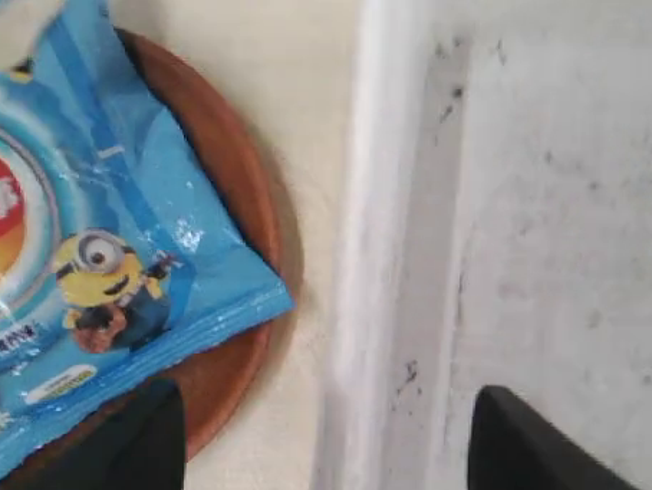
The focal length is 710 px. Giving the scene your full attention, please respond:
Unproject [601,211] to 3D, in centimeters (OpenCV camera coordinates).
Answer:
(7.8, -0.9, 20.5)

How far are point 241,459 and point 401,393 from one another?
5.4cm

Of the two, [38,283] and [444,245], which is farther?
[444,245]

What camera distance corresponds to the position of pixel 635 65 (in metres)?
0.204

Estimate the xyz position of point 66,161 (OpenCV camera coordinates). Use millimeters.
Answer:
(-69, -22, 188)

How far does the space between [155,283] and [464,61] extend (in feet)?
0.361

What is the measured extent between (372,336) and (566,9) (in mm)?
108

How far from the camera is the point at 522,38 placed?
0.680ft

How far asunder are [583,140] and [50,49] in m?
0.149

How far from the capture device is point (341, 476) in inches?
8.45

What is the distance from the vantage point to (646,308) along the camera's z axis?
0.203m

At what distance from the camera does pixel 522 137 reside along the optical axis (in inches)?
8.21

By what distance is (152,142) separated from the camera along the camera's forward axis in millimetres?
202

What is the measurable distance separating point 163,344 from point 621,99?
0.146m

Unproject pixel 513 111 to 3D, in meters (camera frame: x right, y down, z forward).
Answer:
(0.054, -0.039, 0.209)

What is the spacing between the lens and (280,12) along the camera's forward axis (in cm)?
22.0

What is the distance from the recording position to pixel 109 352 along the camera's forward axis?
19.1 centimetres

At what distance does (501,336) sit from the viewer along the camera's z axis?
0.209m

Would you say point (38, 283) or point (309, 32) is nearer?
point (38, 283)

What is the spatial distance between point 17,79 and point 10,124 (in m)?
0.012

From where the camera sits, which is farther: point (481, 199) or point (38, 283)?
point (481, 199)
